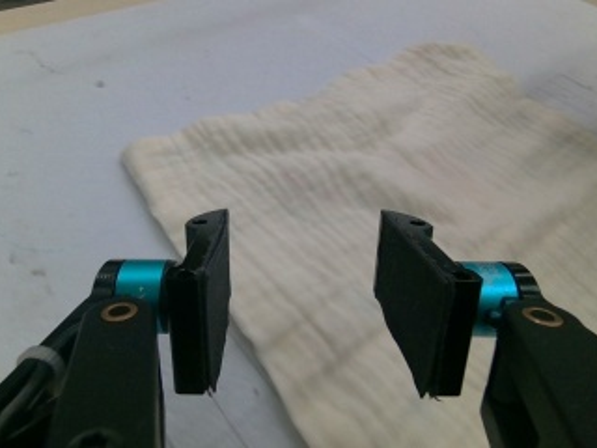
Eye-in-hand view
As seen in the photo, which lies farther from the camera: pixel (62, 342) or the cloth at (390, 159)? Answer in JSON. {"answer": "cloth at (390, 159)"}
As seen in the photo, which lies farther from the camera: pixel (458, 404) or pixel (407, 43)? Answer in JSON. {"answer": "pixel (407, 43)"}
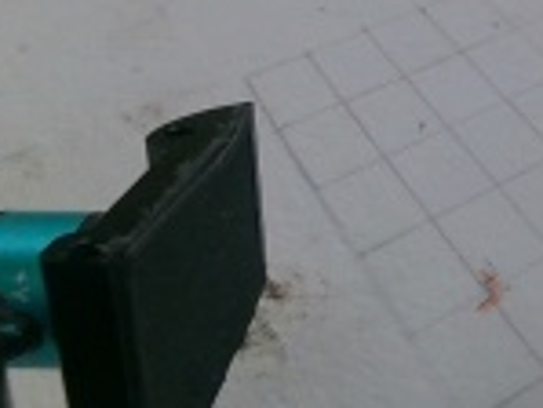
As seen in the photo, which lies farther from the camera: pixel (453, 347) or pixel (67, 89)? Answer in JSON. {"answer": "pixel (67, 89)"}
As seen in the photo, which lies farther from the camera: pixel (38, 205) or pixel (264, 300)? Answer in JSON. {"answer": "pixel (38, 205)"}
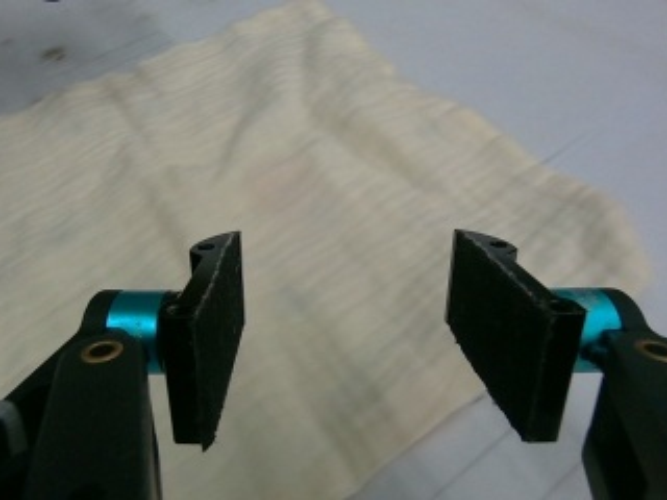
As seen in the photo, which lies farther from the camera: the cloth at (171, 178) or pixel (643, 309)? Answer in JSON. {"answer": "cloth at (171, 178)"}
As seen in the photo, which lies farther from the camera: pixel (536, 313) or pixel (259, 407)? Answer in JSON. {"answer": "pixel (259, 407)"}
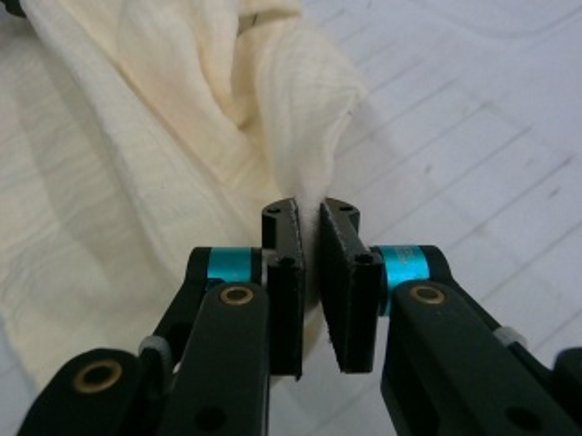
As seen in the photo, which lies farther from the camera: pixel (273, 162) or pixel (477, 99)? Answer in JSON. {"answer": "pixel (477, 99)"}
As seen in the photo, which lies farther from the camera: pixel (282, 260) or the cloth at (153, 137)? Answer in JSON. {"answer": "cloth at (153, 137)"}
